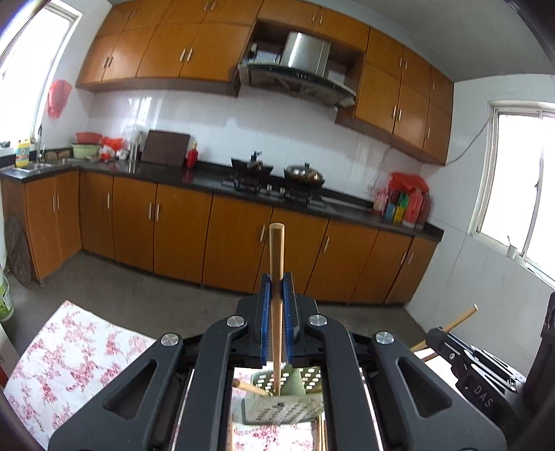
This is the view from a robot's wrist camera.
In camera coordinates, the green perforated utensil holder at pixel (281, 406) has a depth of 20.3 cm.
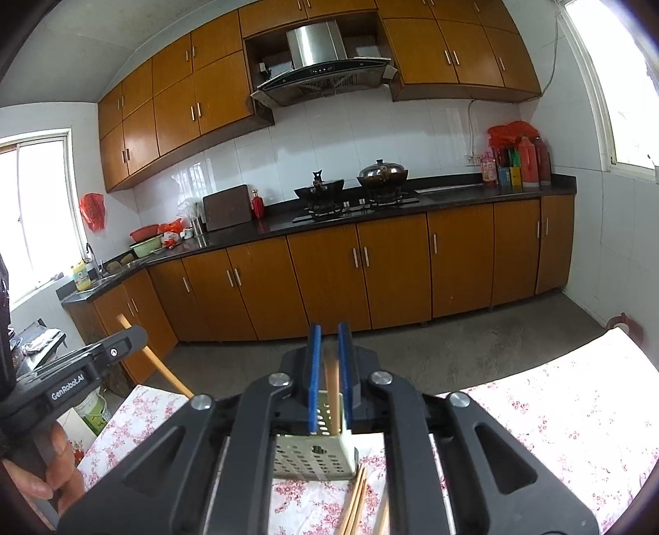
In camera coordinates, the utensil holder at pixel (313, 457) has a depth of 22.8 cm.
